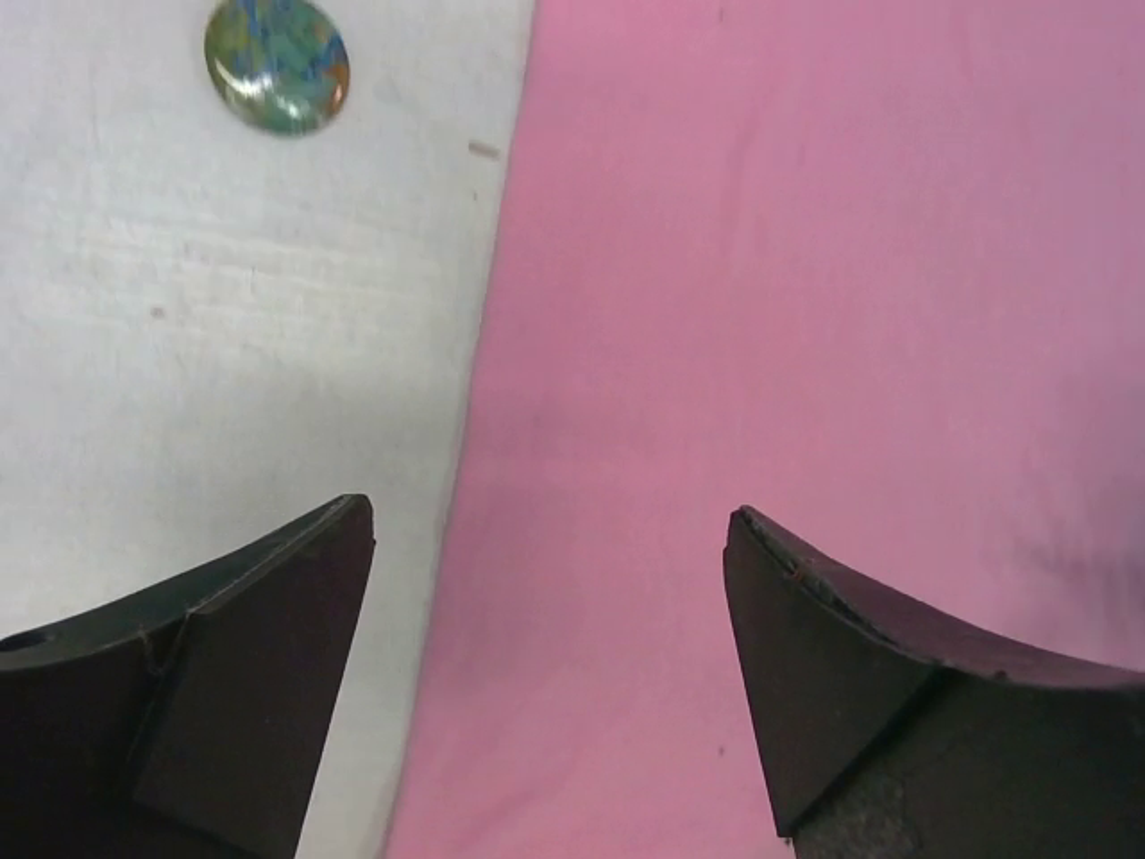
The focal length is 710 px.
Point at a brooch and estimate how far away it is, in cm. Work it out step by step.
Position in the image: (278, 65)
Edge pixels: (208, 68), (349, 68)
Size in the image = 349 - 208 = 141 px
Actual size ≈ 4.3 cm
Depth = focal length · actual size / size in the image = 710 · 4.3 / 141 = 21.7 cm
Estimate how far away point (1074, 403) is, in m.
0.385
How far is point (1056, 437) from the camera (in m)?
0.384
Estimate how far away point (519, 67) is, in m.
0.255
